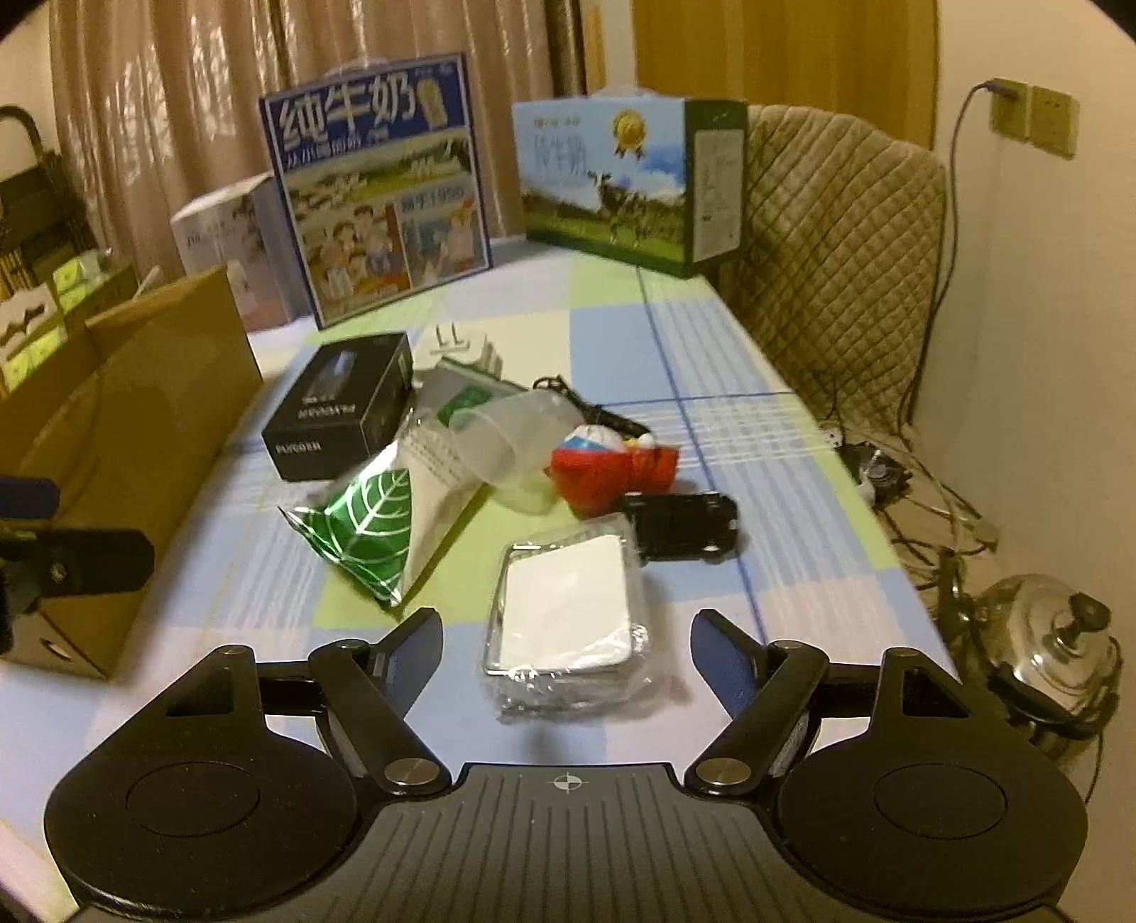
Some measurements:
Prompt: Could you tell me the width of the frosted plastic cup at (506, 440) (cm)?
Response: Around 4.9 cm

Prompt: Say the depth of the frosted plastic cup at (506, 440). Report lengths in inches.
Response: Around 11.7 in

